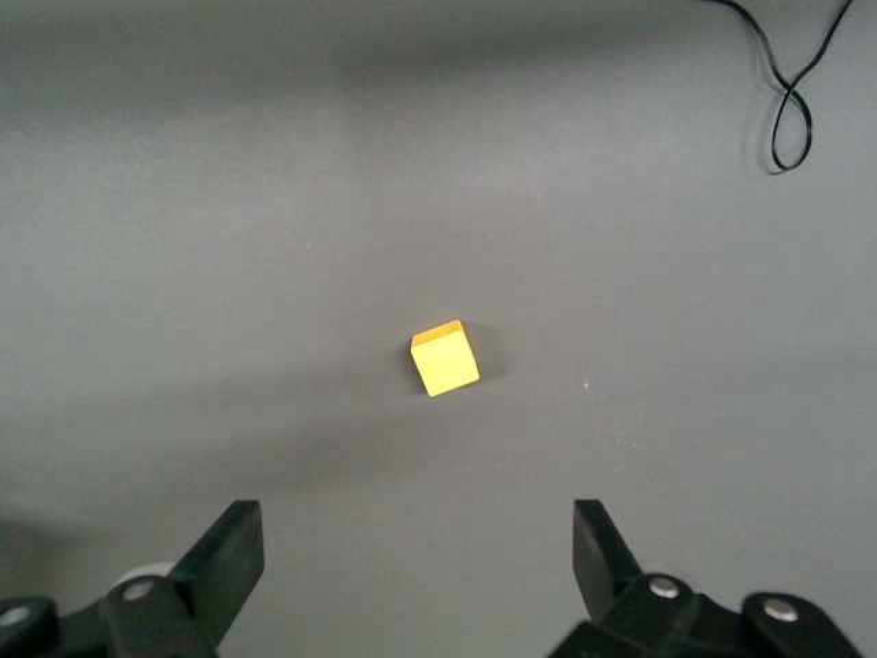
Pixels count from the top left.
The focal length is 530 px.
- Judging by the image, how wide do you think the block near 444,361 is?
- approximately 5.4 cm
